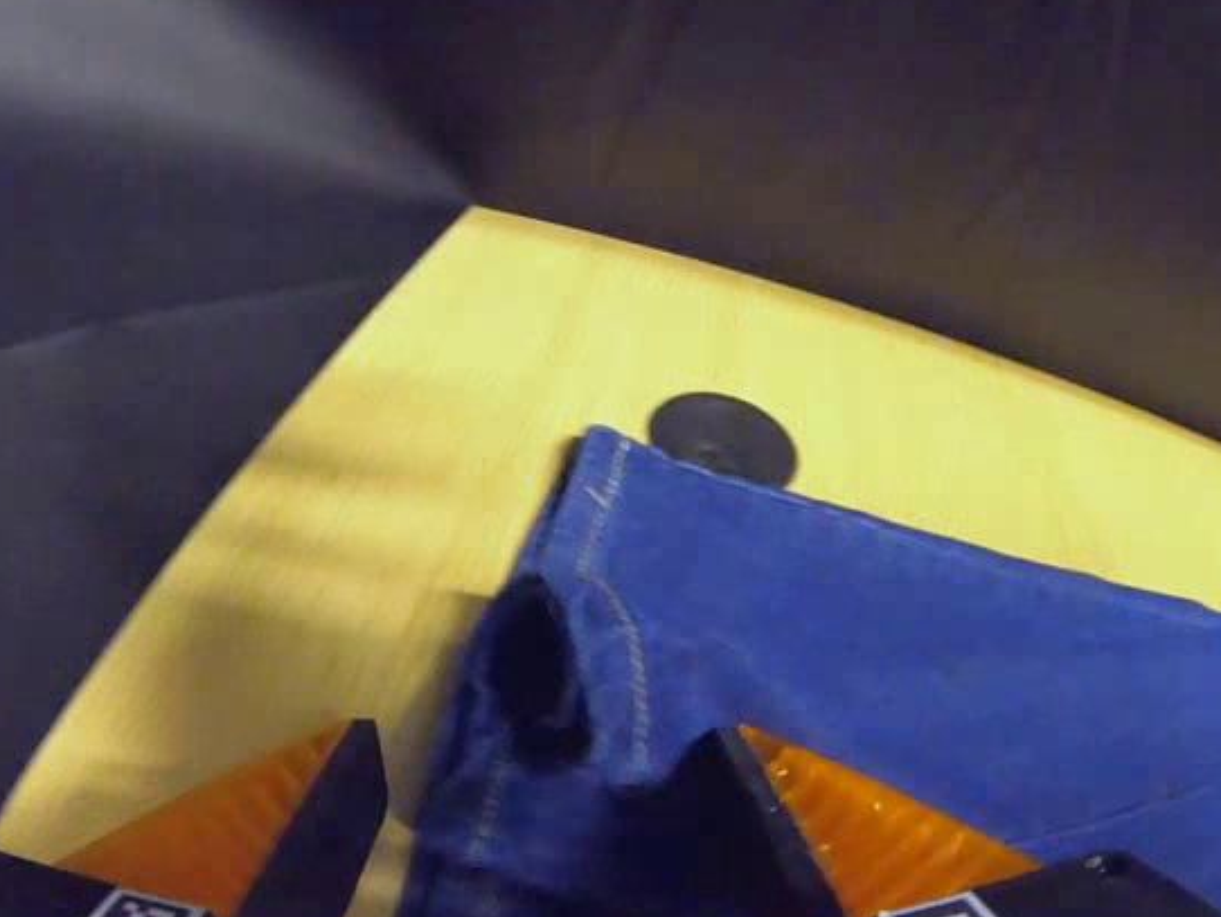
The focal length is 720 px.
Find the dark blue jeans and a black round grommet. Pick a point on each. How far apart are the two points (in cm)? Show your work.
Dark blue jeans: pixel (1100, 717), depth: about 16.4 cm
Black round grommet: pixel (708, 429), depth: about 25.5 cm
Gap across the image: about 15.9 cm
Depth gap = 25.5 - 16.4 = 9.1 cm
Total distance = sqrt(gap across the image^2 + depth gap^2) = sqrt(15.9^2 + 9.1^2) = 18.3 cm
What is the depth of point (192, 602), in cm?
17.5
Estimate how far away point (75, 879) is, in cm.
6.4
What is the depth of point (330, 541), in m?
0.197
